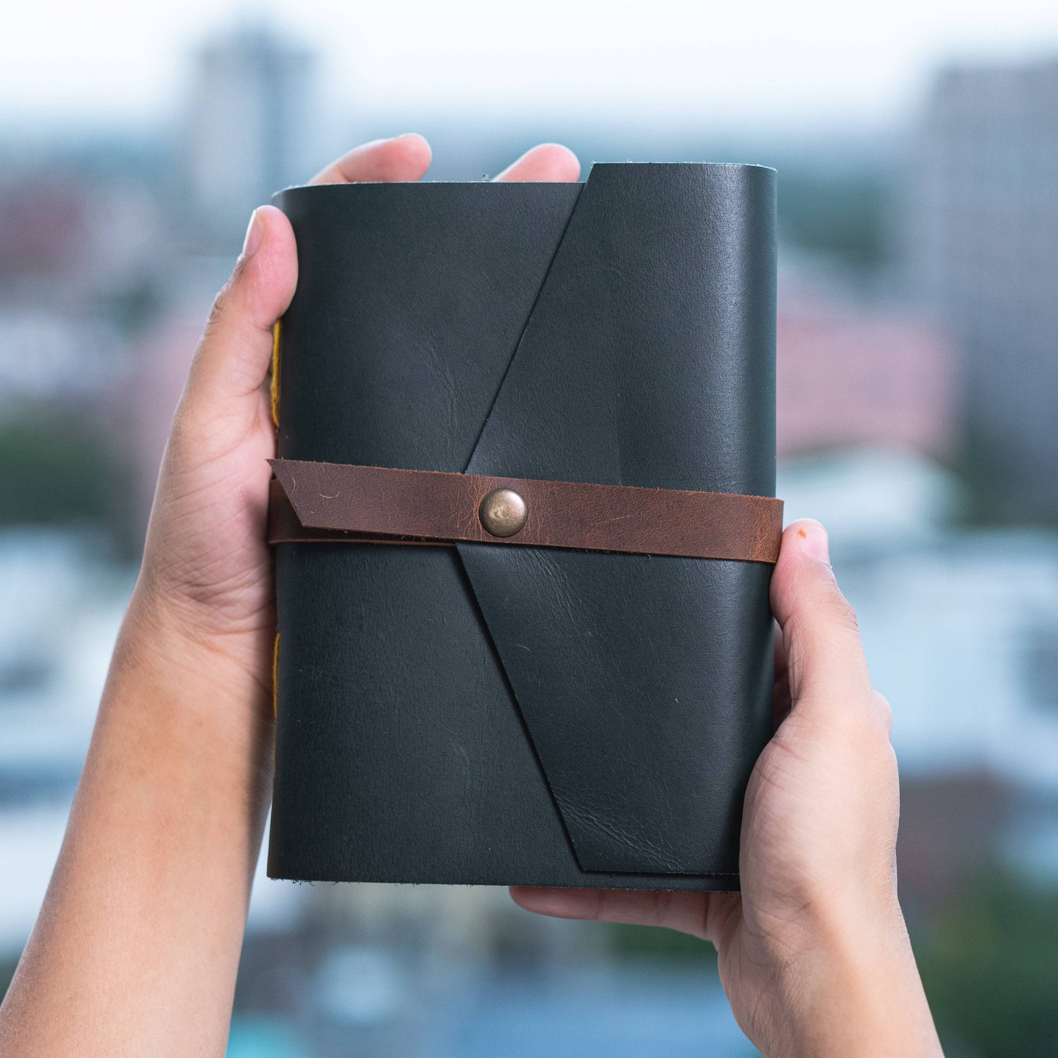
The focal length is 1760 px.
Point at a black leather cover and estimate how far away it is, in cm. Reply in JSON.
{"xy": [528, 635], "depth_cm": 46.9}
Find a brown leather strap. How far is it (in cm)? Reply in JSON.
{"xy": [543, 527], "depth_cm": 46.5}
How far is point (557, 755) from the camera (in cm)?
46.9
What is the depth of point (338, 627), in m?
0.478
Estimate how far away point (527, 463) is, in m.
0.470
